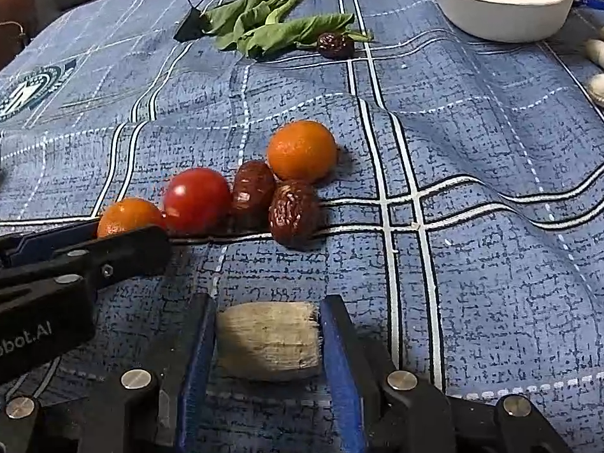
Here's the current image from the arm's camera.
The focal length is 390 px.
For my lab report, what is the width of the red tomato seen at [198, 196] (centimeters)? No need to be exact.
Around 3 centimetres, I'd say.
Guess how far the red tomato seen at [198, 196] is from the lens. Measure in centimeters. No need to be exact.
Depth: 17 centimetres.
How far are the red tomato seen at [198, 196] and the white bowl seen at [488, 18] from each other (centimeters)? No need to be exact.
roughly 23 centimetres
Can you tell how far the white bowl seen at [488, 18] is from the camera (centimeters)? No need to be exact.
The depth is 21 centimetres.
